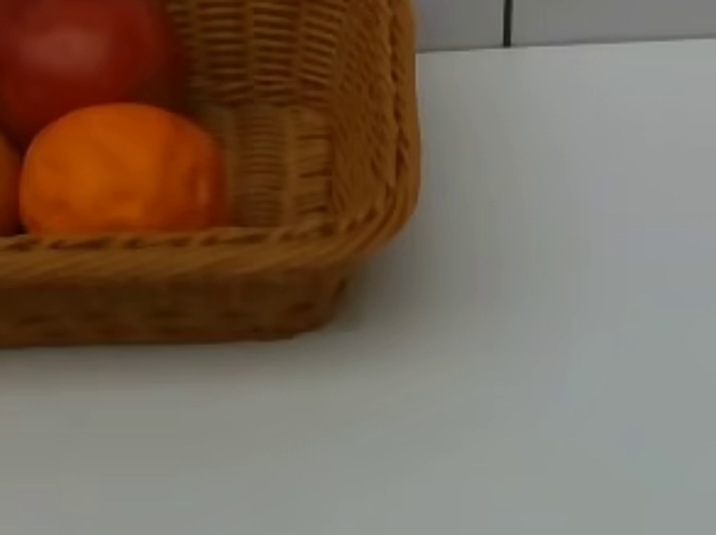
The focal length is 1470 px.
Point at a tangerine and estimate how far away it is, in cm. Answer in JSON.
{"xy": [118, 167], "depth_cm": 49.9}
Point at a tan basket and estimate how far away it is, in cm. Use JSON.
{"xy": [296, 32], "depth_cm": 61.1}
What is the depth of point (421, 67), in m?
0.658
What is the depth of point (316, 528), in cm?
47.1
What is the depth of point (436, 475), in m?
0.485
